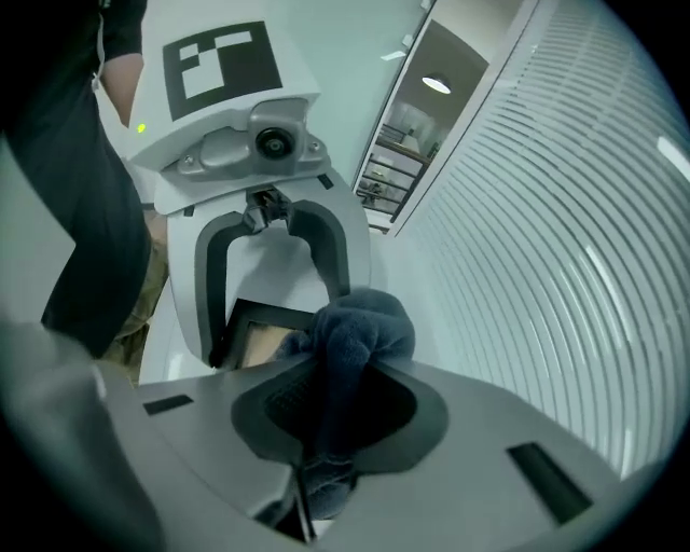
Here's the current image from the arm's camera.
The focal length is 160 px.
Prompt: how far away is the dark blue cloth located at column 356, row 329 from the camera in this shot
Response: 9.7 centimetres

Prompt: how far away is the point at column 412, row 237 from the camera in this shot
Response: 50.5 centimetres

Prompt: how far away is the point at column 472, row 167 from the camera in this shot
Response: 29.3 centimetres

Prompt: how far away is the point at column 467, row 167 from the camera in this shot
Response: 30.6 centimetres

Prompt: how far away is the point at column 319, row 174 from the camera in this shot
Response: 8.7 centimetres

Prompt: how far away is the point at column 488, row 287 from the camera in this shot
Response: 27.0 centimetres

